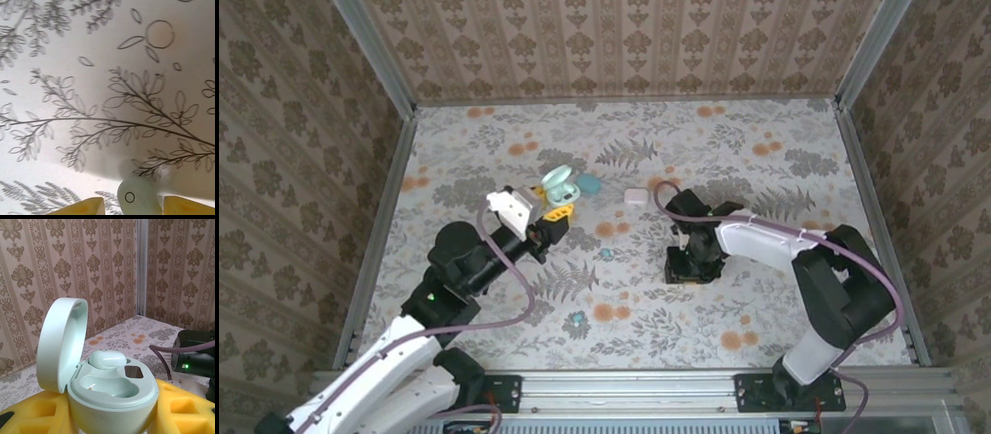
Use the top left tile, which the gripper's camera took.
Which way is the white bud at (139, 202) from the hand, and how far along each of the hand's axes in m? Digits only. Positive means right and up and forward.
(+0.002, +0.000, +0.002)
